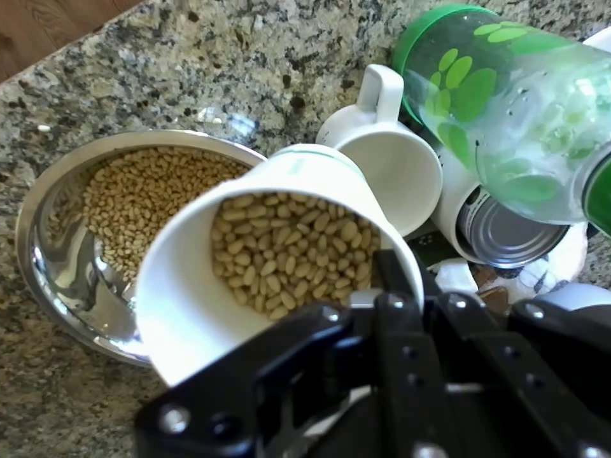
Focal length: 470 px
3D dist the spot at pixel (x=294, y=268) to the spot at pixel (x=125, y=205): 25.9cm
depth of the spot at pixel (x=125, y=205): 40.0cm
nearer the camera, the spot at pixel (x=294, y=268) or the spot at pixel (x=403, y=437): The spot at pixel (x=403, y=437)
